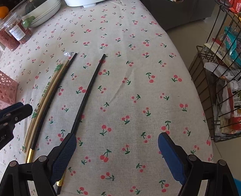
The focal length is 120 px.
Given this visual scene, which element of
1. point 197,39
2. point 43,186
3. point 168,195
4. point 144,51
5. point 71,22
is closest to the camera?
point 43,186

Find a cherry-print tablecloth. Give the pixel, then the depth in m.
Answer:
[136, 83], 0.172 m

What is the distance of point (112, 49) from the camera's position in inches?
7.96

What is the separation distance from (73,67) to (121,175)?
19.2cm

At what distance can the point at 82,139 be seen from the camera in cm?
15.1

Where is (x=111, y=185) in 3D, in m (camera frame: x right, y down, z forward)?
(-0.012, 0.112, 0.121)

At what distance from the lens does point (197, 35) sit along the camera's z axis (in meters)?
0.59

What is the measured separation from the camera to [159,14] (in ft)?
1.46

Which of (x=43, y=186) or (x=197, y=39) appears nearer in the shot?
(x=43, y=186)

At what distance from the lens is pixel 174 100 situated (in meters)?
0.15

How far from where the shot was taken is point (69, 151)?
0.09m

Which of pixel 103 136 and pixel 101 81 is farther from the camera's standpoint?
pixel 101 81

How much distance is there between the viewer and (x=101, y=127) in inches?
6.11

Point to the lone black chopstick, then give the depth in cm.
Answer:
[86,94], 17.2 cm

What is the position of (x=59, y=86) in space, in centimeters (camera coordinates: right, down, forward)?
(-10.9, -2.1, 18.8)

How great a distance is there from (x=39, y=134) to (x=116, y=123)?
0.14 m

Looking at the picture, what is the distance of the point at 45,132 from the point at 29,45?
0.29 m

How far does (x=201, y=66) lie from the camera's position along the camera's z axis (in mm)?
299

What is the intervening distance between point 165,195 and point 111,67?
20.8cm
